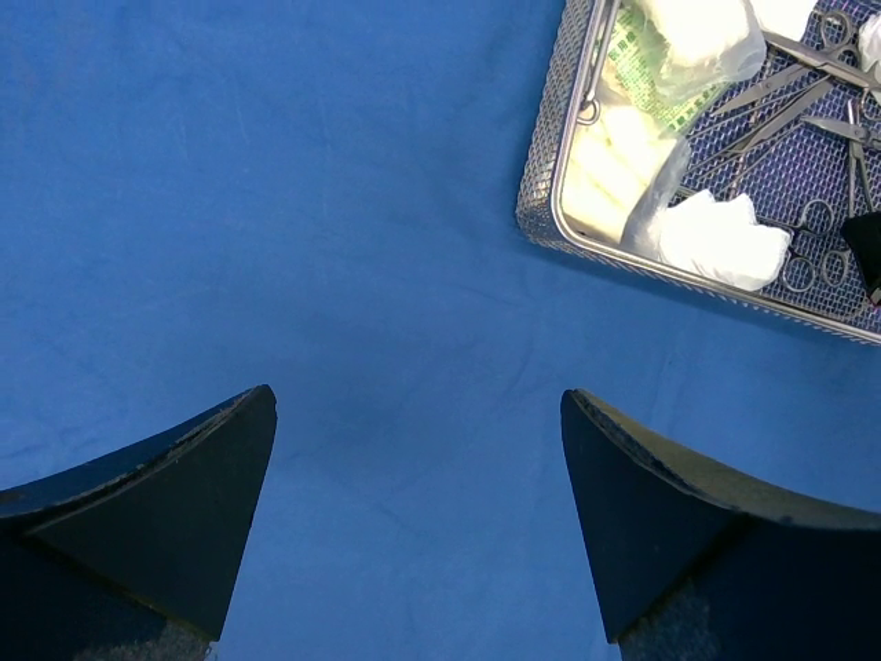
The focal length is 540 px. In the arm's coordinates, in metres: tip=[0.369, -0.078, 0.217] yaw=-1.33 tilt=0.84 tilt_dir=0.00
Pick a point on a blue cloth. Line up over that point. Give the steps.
Blue cloth: at (258, 192)
Where the gripper would land: (351, 339)
Gap right in the picture ≈ -0.056 m
Gap up in the picture ≈ 0.088 m
Picture right, in the arm's axes = (cos(yaw), sin(yaw)) = (cos(-1.33), sin(-1.33)) = (0.238, -0.971)
Picture up, in the arm's axes = (-sin(yaw), cos(yaw)) = (0.971, 0.238)
Move = gap right × picture right + gap up × picture up = -0.056 × (0.238, -0.971) + 0.088 × (0.971, 0.238) = (0.072, 0.075) m
Goal = tip + move = (0.369, -0.078) + (0.072, 0.075) = (0.441, -0.003) m
Distance to move = √(0.072² + 0.075²) = 0.104 m
Lined up before moving (within 0.02 m)? 0.104 ≥ 0.02, so no
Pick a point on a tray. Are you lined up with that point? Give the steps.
Tray: at (537, 200)
Where the gripper would land: (351, 339)
Gap right in the picture ≈ 0.105 m
Gap up in the picture ≈ 0.085 m
Picture right, in the arm's axes = (cos(yaw), sin(yaw)) = (cos(-1.33), sin(-1.33)) = (0.238, -0.971)
Picture up, in the arm's axes = (-sin(yaw), cos(yaw)) = (0.971, 0.238)
Move = gap right × picture right + gap up × picture up = 0.105 × (0.238, -0.971) + 0.085 × (0.971, 0.238) = (0.108, -0.082) m
Goal = tip + move = (0.369, -0.078) + (0.108, -0.082) = (0.477, -0.160) m
Distance to move = √(0.108² + (-0.082)²) = 0.136 m
Lined up (within 0.02 m)? 0.136 ≥ 0.02, so no
